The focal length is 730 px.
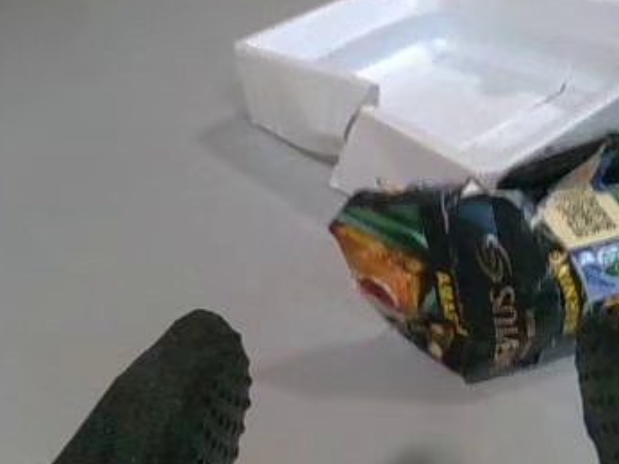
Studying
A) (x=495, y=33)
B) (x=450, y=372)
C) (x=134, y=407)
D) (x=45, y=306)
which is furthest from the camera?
(x=495, y=33)

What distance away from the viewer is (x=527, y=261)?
0.150 m

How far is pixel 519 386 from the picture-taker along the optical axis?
6.25 inches

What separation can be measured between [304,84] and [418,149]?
0.064m

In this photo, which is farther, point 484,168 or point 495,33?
point 495,33

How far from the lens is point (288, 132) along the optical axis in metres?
0.270

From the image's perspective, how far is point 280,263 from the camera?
0.216 metres

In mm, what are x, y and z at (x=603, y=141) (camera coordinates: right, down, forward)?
(68, -21, 164)

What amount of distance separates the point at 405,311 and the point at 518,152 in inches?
2.18

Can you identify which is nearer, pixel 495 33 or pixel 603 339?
pixel 603 339

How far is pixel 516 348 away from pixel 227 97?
0.208 m

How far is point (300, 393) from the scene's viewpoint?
172 mm

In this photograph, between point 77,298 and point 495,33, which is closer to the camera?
point 77,298

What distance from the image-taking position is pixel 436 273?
0.508 ft

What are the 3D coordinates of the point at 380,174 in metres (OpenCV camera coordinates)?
(0.021, -0.017, 0.219)

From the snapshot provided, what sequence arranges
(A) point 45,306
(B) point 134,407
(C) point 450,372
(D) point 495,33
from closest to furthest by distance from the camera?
(B) point 134,407 → (C) point 450,372 → (A) point 45,306 → (D) point 495,33

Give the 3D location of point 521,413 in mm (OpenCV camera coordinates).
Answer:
(46, 40, 152)

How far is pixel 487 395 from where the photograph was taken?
0.159 metres

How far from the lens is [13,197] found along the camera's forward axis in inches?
11.42

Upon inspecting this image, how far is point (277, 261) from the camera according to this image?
218 millimetres

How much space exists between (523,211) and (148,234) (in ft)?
0.436

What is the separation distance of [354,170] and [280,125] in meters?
0.052
